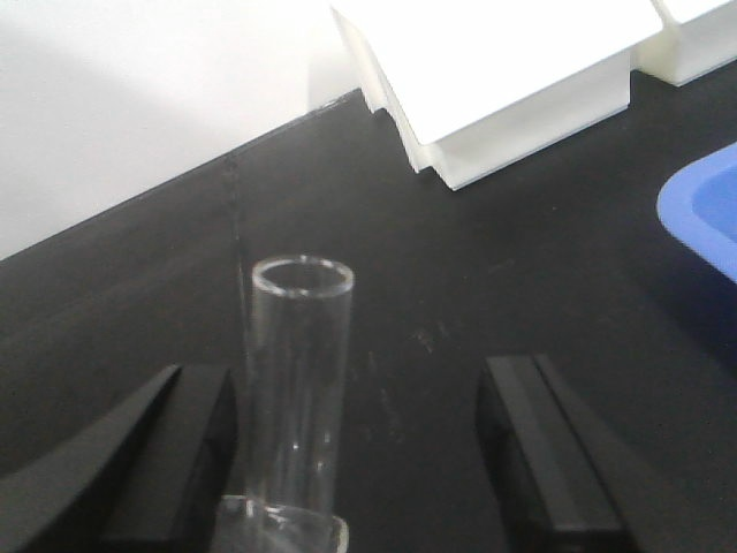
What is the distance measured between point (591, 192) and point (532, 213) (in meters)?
0.035

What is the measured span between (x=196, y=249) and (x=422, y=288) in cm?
24.2

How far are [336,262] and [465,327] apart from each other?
0.403 feet

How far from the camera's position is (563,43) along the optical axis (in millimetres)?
341

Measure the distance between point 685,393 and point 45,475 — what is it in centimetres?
22.8

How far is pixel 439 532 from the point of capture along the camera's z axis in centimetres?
22.1

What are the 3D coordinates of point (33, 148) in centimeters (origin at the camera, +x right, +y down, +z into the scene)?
(-32.1, -10.5, 56.6)

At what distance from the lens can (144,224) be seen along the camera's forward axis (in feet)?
1.929

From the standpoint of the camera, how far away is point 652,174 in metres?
0.326

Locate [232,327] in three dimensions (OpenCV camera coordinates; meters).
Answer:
(-0.084, 0.051, 0.383)

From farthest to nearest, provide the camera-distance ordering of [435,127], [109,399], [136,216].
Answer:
[136,216]
[109,399]
[435,127]

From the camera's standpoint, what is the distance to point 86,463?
0.241 feet

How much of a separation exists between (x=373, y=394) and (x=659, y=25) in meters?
0.262

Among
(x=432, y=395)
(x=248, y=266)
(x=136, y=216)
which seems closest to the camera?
(x=432, y=395)

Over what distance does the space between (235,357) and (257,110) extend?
319mm

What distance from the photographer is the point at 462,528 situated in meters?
0.219

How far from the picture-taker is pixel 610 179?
1.104 feet

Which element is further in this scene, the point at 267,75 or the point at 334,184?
the point at 267,75

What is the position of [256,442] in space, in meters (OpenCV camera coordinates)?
(-0.045, 0.087, 0.258)

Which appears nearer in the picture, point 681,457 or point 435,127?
point 681,457

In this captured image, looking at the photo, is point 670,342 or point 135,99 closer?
point 670,342

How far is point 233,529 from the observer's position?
16.0cm

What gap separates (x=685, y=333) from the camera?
0.795 feet
